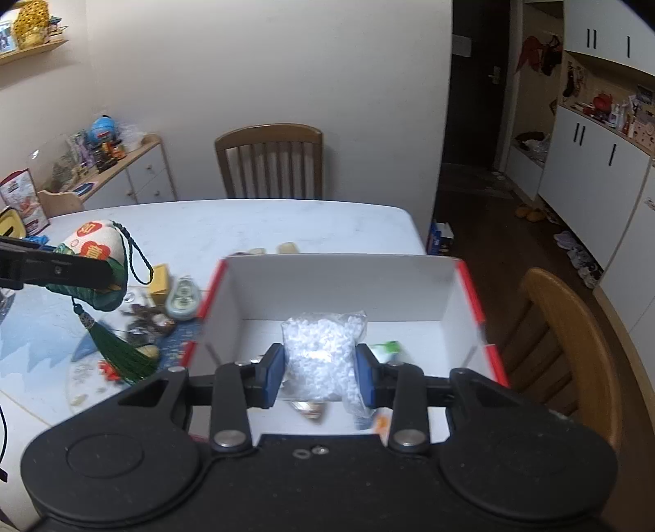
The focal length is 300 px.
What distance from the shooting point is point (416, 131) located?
1.15m

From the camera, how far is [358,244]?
1.770 feet

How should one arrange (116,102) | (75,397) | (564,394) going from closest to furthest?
(75,397) < (564,394) < (116,102)

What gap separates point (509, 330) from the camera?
546mm

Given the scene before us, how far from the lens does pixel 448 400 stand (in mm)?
83

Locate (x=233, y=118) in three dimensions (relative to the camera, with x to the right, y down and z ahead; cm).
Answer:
(-37.8, -69.9, 115.3)

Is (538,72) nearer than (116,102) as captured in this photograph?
No

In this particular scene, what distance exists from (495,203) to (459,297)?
2410 mm

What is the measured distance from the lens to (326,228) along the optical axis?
582 mm

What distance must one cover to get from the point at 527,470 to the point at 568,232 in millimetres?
2542

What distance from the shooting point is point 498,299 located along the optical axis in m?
1.44

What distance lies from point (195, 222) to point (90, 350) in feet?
1.19

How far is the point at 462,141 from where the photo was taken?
2.53 metres

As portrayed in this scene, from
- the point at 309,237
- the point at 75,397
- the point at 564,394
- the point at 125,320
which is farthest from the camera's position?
the point at 564,394

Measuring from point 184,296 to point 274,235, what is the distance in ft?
0.71

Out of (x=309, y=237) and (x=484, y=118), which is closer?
(x=309, y=237)

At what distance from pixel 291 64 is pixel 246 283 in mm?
1062

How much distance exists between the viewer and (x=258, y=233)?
0.58 m

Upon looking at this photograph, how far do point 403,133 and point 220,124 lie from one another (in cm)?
79.7

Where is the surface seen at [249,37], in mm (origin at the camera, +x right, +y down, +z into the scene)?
(-284, -964, 910)

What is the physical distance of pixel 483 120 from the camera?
93.07 inches

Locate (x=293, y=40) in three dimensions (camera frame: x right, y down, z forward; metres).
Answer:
(-0.109, -0.934, 0.921)

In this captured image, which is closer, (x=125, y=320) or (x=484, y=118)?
(x=125, y=320)
